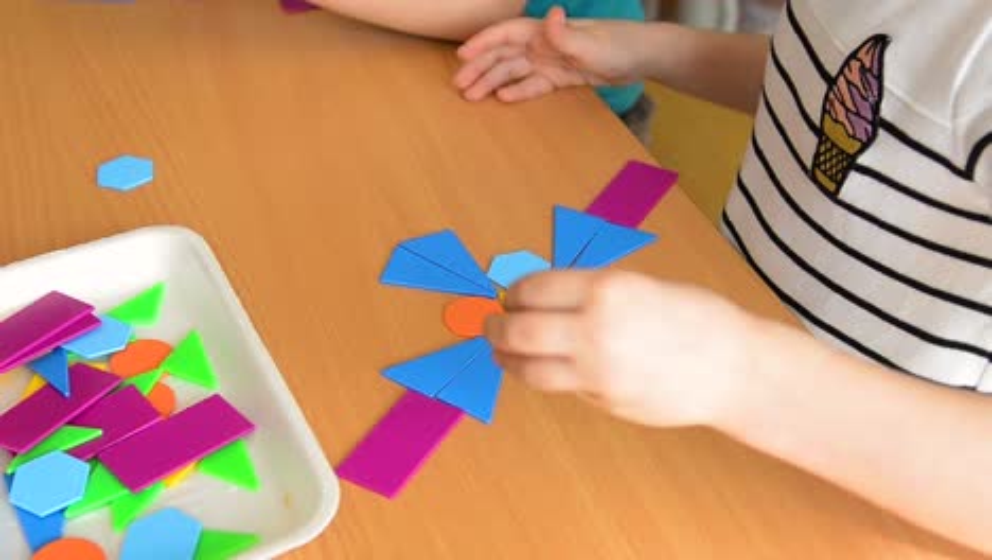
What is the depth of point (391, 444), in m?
0.572
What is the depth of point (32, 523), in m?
0.538
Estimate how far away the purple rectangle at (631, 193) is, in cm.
73.8
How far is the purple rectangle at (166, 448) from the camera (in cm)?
56.9
